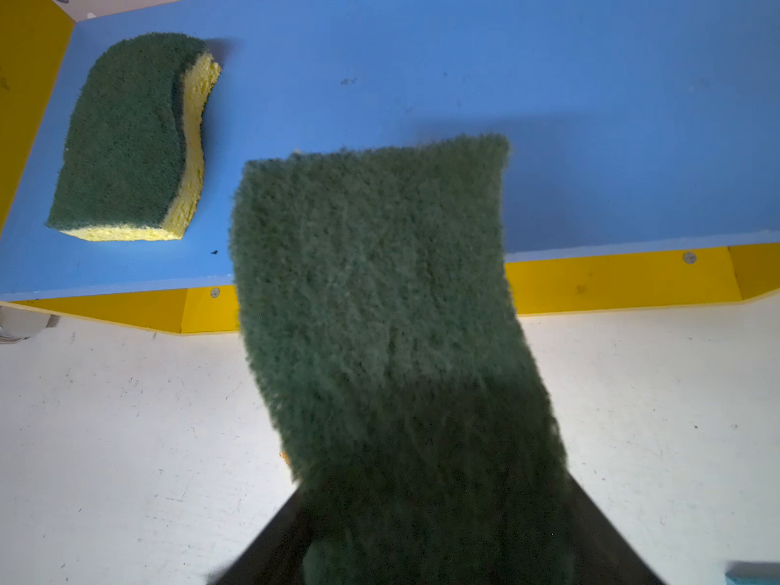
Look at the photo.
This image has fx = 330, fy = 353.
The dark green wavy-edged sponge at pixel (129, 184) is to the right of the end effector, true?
Nope.
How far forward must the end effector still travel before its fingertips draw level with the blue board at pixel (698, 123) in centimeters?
10.7 cm from the fingertips.
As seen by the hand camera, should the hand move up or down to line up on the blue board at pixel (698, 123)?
Move up in the image.
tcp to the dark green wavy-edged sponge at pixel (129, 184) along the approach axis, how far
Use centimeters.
11.1 cm ahead.
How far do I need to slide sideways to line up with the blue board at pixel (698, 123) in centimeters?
Just about 12.4 cm to the right.
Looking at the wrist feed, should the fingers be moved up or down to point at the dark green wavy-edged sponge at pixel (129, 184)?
Up, in the image.
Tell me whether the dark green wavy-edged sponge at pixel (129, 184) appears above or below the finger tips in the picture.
The dark green wavy-edged sponge at pixel (129, 184) appears above the finger tips in the picture.
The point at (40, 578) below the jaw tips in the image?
Yep.
